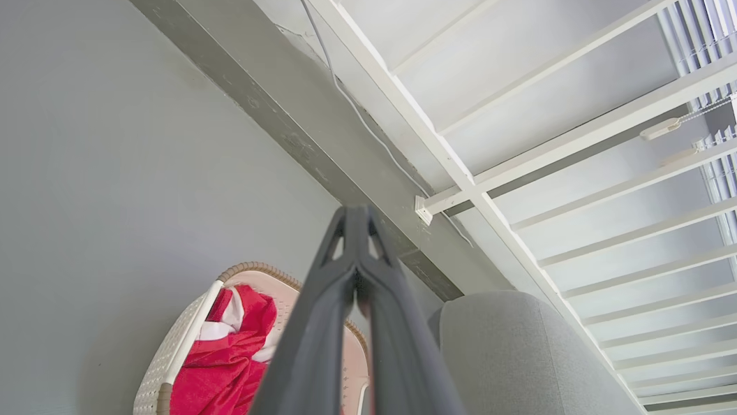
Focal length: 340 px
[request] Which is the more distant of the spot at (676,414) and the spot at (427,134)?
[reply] spot at (676,414)
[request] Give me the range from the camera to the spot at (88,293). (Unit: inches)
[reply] 15.3
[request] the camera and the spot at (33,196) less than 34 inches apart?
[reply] Yep
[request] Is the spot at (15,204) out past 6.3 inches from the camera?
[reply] Yep
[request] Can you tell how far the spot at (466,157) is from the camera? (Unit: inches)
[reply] 46.6
